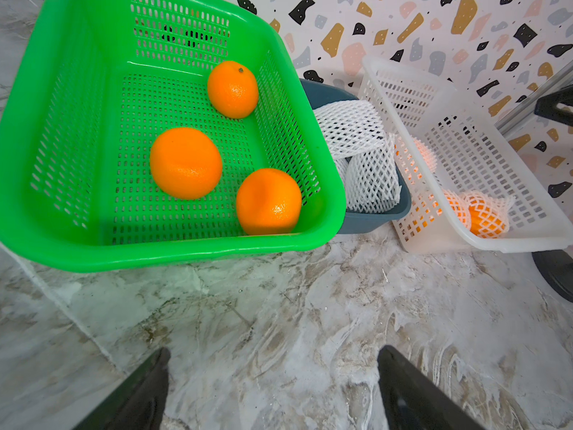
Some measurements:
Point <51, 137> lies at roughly 0.184 metres from the camera.
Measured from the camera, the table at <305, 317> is 0.265 metres away.
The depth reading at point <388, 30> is 0.490 metres.
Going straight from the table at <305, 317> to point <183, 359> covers 0.128 metres.
